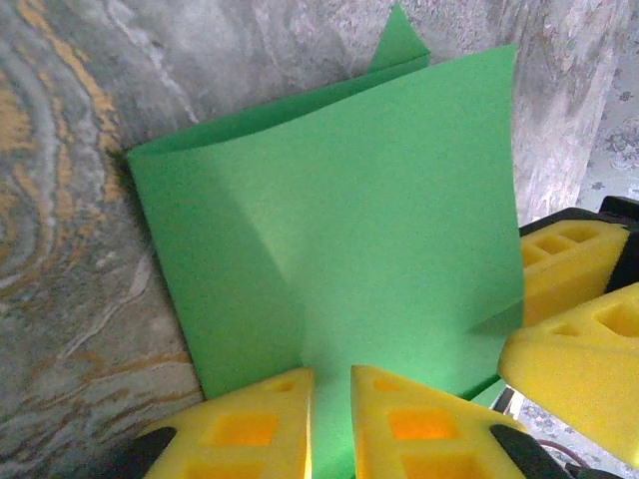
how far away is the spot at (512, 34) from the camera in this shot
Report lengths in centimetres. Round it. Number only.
15
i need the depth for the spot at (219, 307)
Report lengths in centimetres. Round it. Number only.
7
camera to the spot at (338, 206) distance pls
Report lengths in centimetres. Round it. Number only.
8
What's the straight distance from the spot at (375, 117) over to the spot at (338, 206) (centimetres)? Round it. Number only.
2
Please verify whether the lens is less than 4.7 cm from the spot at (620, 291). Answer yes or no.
No
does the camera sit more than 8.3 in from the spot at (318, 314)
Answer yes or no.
No
